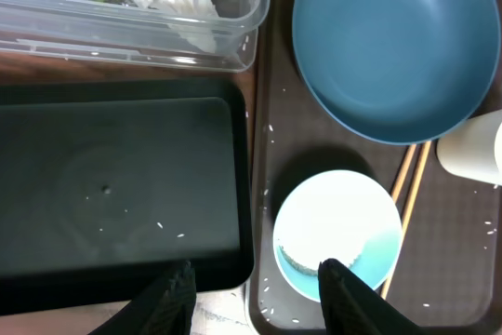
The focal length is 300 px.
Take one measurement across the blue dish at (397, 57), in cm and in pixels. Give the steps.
Actual span ≈ 18.1 cm
Edge pixels: (300, 72), (495, 72)
Apparent span = 495 − 300 = 195 px
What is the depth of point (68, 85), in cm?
27.0
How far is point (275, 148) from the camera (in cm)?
30.5
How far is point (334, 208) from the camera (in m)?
0.302
